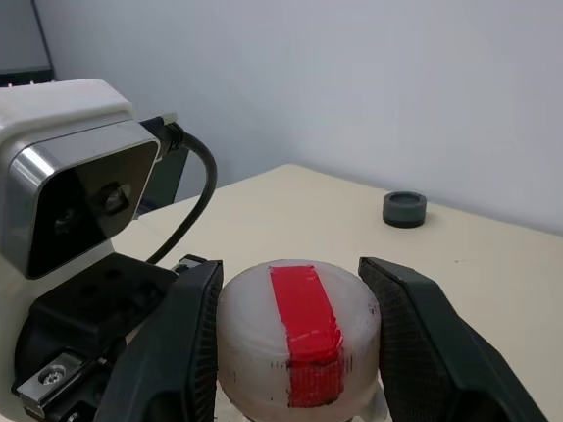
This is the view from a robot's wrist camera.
Give me the signed offset of the red strip from the camera along each of the axes x forward, y left, z up, in meters.
0.079, -0.011, -0.016

